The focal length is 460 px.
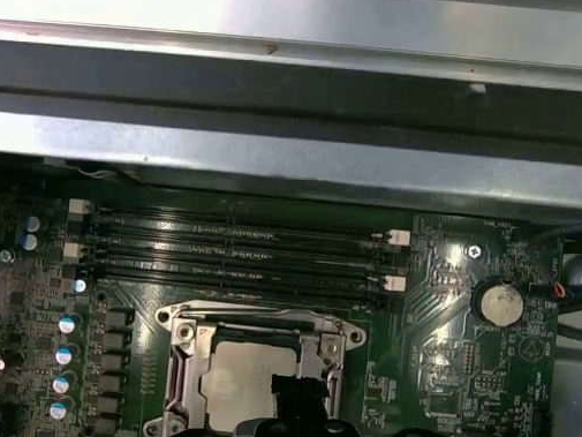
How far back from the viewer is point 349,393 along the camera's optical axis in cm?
22.1

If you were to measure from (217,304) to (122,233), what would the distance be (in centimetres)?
5.8

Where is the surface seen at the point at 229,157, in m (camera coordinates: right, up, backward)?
(-0.010, 0.010, -0.074)

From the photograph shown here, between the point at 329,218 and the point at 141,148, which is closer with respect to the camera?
the point at 141,148

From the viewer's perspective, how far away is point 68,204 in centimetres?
22.3

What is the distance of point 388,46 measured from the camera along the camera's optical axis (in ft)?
0.81

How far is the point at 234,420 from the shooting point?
8.38 inches

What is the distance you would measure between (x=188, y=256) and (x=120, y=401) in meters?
0.08

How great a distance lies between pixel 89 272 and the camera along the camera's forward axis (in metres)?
0.21

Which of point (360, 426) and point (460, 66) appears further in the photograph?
point (460, 66)

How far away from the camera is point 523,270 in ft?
0.74

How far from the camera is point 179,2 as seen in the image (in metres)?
0.24

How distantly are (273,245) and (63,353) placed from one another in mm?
113

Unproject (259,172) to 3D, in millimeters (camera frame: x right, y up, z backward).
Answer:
(-5, 7, -74)

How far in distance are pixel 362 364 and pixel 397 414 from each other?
0.096 feet

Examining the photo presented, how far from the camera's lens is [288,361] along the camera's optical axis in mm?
214

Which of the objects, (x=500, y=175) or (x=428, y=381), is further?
(x=428, y=381)

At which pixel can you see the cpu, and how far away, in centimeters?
(249,376), 21.3 centimeters
